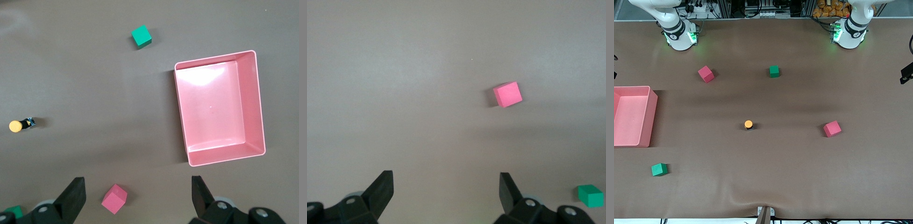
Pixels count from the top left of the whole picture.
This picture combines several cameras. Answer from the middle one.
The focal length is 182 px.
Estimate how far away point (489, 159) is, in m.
0.620
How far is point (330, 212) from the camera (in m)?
0.102
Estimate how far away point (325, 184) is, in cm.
63.5
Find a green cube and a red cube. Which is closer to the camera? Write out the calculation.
Green cube: pixel (590, 195), depth ≈ 58.6 cm
Red cube: pixel (507, 94), depth ≈ 53.0 cm
Depths: 53.0 < 58.6
Answer: red cube
